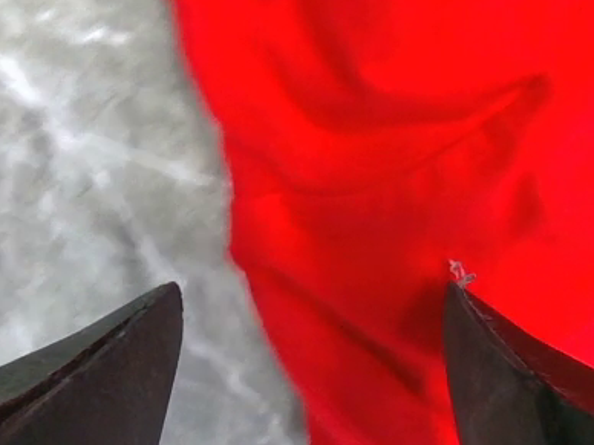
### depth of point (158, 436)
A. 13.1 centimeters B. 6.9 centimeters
A

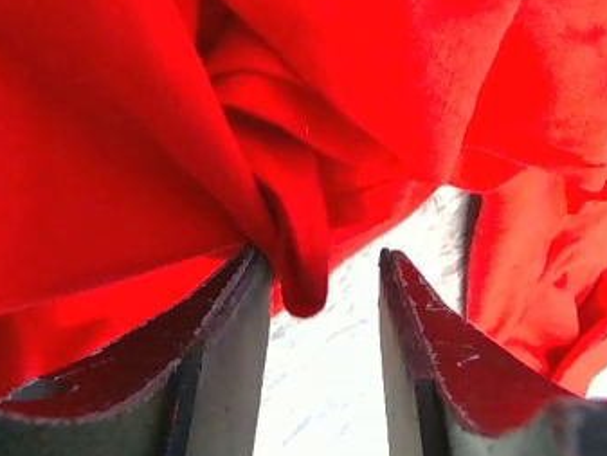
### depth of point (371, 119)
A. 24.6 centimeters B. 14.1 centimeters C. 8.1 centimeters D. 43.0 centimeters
B

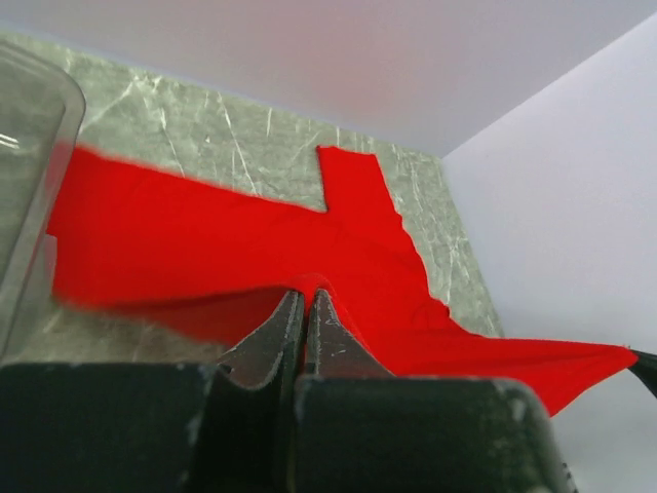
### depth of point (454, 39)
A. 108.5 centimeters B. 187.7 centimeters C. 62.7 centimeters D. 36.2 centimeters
C

